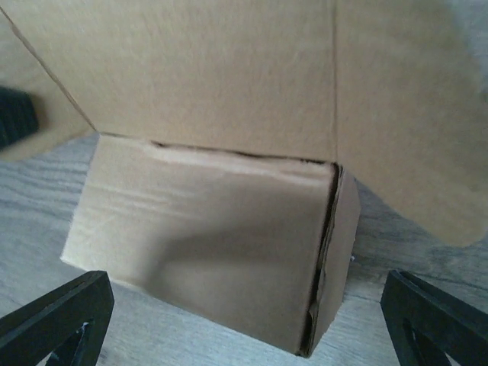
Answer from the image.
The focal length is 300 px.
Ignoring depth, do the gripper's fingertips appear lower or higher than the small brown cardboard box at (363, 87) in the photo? lower
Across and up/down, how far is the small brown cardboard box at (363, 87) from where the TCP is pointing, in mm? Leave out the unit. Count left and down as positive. [-25, -63]
